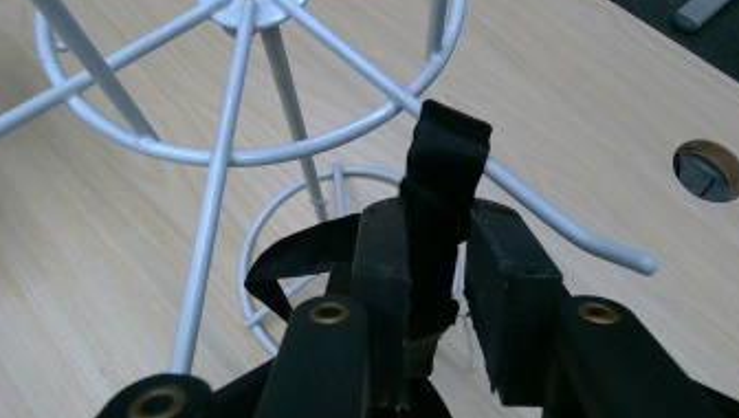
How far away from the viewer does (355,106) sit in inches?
13.69

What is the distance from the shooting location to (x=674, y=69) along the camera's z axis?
13.77 inches

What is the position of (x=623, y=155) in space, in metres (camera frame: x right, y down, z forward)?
(0.176, -0.037, 0.322)

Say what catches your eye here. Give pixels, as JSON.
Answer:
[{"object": "hooked spoke", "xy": [577, 227]}, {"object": "strap", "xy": [440, 181]}]

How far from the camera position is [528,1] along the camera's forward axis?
384mm

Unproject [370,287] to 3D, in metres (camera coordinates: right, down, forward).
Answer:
(0.000, 0.012, 0.076)

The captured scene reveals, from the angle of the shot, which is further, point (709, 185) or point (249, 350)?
point (709, 185)

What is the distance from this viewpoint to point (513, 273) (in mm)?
73

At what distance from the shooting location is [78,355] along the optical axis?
28.5cm

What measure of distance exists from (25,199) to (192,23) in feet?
0.96

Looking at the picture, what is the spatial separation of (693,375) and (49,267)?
393mm

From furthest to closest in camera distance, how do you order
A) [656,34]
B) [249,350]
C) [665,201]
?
1. [656,34]
2. [665,201]
3. [249,350]

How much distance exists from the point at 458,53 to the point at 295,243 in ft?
0.91

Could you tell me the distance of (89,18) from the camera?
397 mm

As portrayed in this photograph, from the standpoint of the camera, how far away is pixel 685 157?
33.8 cm

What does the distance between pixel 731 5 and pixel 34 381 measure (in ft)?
5.02

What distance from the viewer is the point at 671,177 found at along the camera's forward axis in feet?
1.03

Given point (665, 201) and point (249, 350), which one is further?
point (665, 201)
